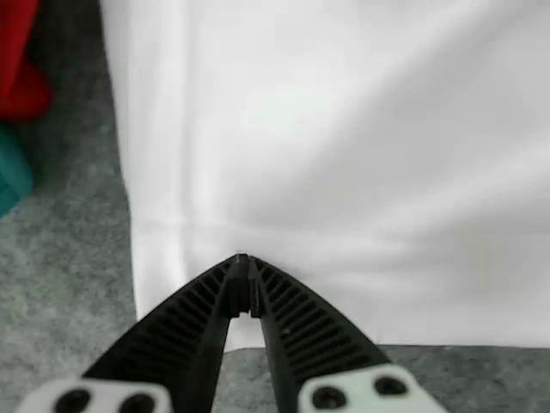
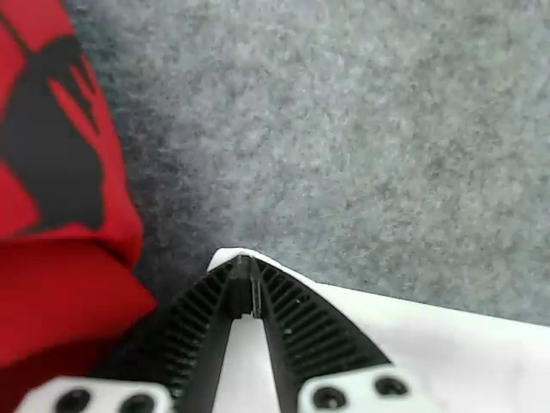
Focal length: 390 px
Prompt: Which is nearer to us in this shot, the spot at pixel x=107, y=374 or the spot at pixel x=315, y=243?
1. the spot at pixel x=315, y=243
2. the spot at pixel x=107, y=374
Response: 2

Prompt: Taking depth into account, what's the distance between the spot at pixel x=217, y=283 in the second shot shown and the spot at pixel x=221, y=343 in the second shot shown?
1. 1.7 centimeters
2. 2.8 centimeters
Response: 1

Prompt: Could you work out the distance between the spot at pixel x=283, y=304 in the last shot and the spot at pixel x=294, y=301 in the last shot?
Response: 0.3 centimeters.

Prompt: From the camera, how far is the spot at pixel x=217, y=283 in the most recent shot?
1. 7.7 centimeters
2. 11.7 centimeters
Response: 2

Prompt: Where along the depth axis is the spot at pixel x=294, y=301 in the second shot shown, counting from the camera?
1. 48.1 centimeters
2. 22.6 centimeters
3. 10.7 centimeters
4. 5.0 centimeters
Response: 3

